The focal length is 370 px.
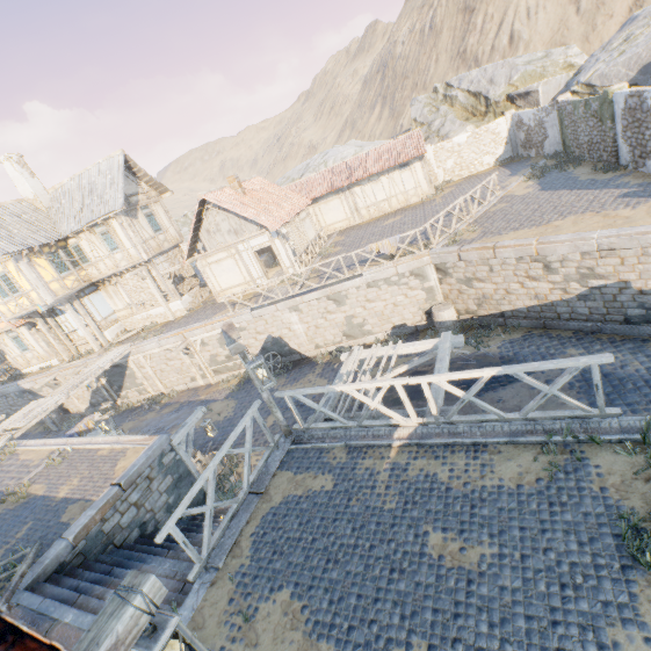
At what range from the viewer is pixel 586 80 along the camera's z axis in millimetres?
19433

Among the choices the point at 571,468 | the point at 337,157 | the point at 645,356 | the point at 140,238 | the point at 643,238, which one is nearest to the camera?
the point at 571,468

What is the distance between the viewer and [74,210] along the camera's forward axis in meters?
22.2

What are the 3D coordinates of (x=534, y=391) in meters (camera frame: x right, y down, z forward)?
(6.31, 1.98, 11.09)

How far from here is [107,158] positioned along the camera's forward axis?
2173 centimetres

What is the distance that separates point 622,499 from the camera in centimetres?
462

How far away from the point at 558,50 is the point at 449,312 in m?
25.7

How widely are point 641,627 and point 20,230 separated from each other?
91.2ft

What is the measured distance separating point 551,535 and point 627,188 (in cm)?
1409

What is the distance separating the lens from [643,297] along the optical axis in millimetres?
10694

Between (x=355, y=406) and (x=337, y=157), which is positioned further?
(x=337, y=157)

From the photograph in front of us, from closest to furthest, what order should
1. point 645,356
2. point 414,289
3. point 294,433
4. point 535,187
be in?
point 294,433
point 645,356
point 414,289
point 535,187

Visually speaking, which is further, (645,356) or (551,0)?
(551,0)

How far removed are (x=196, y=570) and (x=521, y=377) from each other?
596 cm

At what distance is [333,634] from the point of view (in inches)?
186

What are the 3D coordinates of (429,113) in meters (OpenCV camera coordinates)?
(9.41, -19.12, 32.21)

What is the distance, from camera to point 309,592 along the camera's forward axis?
5.31 metres

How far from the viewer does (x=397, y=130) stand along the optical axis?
187 ft

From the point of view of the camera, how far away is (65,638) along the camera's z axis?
628cm

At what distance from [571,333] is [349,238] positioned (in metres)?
15.1

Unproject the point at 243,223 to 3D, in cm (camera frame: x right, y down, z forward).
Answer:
(-445, -559, 2011)

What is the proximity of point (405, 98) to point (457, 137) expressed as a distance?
3994 centimetres

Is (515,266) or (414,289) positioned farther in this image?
(414,289)
